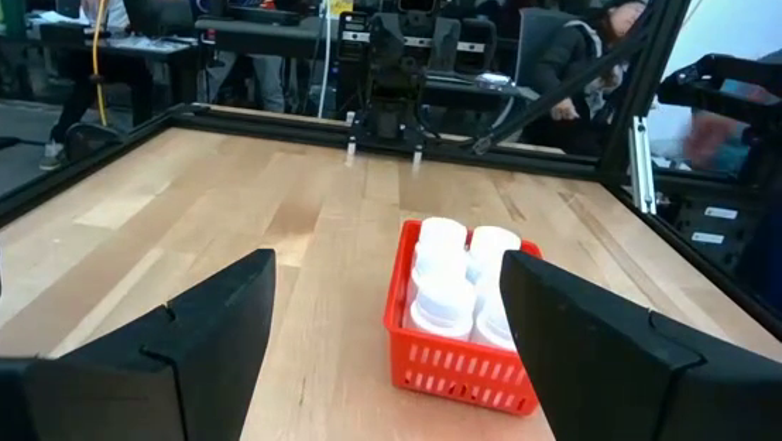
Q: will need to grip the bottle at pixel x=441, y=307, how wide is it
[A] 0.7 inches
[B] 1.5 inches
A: [B]
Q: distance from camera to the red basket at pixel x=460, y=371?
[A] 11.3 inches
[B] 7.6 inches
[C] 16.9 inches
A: [A]
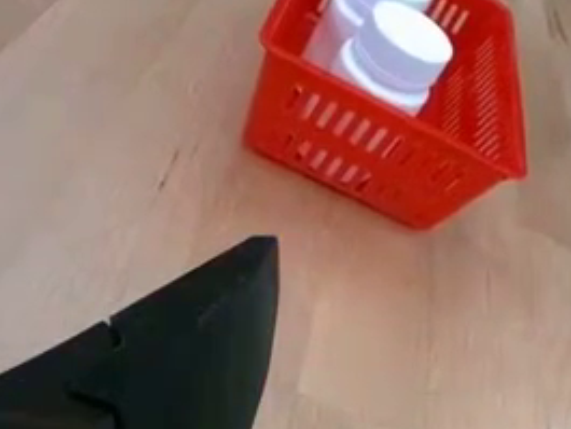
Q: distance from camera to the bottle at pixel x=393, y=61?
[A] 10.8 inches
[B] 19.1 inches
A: [A]
